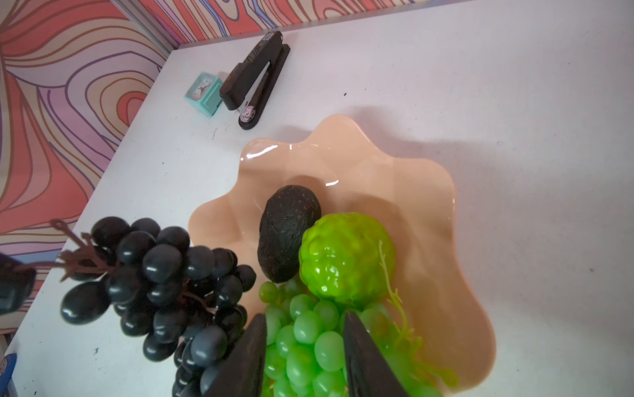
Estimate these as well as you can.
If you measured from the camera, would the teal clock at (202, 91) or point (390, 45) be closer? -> Point (390, 45)
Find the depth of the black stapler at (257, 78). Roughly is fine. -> 36 cm
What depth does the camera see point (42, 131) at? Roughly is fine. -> 46 cm
